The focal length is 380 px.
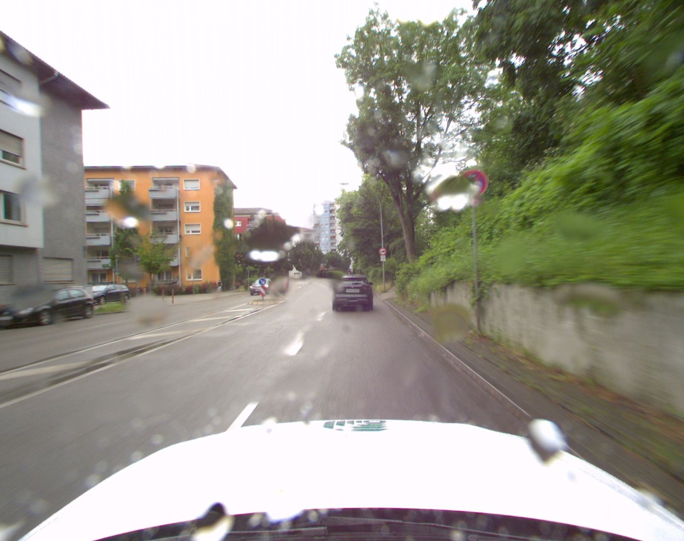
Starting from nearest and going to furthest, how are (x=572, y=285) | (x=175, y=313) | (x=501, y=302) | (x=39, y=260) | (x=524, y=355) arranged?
(x=572, y=285) → (x=524, y=355) → (x=501, y=302) → (x=175, y=313) → (x=39, y=260)

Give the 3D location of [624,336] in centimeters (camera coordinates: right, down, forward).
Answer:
(287, 66, 384)

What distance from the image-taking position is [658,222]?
4613 mm

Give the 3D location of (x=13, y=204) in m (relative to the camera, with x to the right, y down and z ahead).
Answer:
(-16.73, -3.30, 19.94)

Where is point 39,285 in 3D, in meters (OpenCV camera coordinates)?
(-16.56, 0.84, 21.34)

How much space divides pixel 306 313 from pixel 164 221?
3976cm

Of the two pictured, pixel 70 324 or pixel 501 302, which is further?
pixel 70 324

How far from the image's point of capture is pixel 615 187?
19.0 feet

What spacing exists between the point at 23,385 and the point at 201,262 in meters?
44.1

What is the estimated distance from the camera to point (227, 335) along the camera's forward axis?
33.6ft

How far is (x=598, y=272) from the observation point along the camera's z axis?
168 inches

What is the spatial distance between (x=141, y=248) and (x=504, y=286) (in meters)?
38.9

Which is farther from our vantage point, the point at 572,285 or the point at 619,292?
the point at 572,285

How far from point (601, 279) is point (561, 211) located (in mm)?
3029

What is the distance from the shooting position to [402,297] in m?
20.2

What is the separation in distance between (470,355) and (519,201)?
377 centimetres

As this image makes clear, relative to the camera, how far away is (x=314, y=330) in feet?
35.3

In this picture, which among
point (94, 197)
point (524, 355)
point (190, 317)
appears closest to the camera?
point (524, 355)

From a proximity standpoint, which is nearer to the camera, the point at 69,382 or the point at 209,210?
the point at 69,382

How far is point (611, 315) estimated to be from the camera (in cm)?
404

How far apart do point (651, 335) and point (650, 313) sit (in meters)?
0.20

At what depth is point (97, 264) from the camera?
45.7 meters

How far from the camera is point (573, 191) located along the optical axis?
647 centimetres
